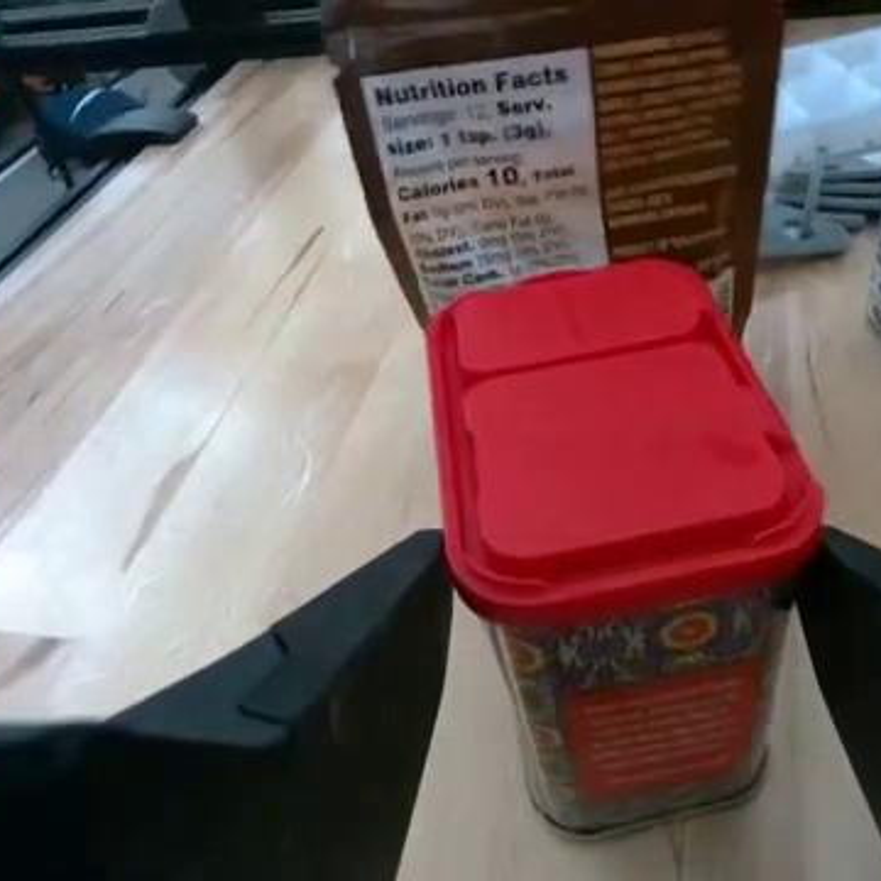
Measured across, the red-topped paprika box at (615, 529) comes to 44mm.
